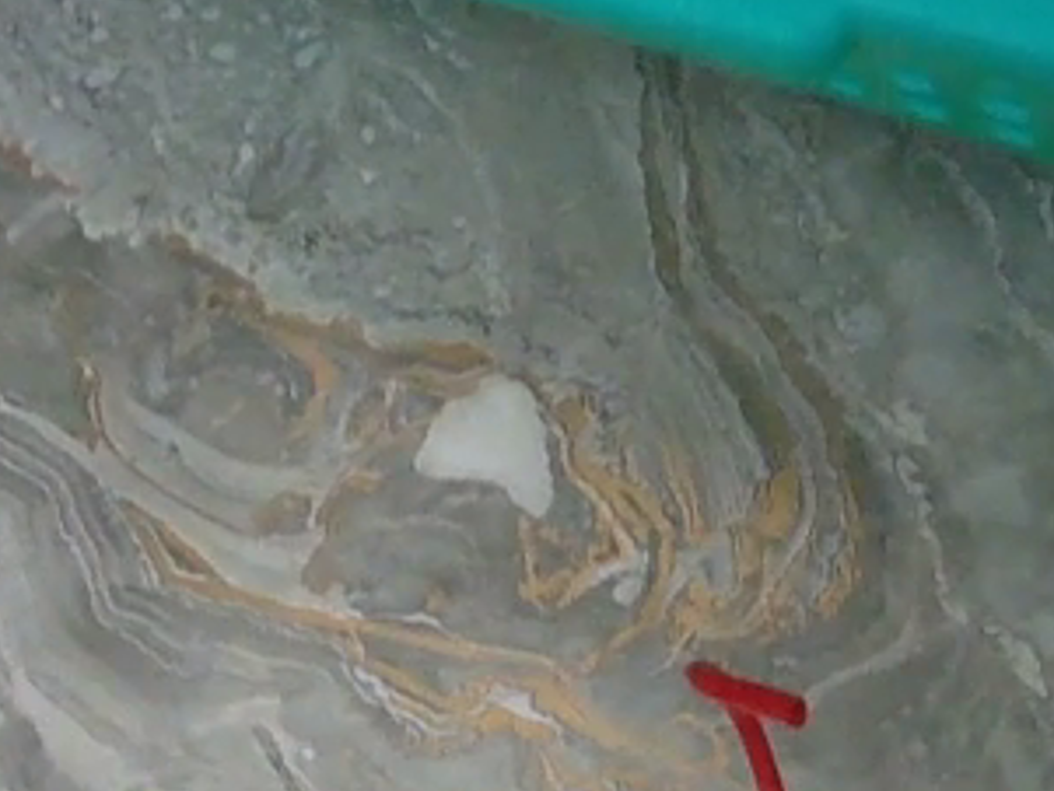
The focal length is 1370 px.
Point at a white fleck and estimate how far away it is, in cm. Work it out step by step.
Position in the image: (488, 435)
Endpoints: (438, 416), (546, 456)
Size in the image = √((546 − 438)² + (456 − 416)²) = 115 px
Physical size ≈ 1.7 cm
Distance = focal length × physical size / size in the image = 1370 × 1.7 / 115 = 20.3 cm
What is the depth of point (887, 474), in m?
0.18
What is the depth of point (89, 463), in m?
0.22
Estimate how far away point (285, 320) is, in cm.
21.0
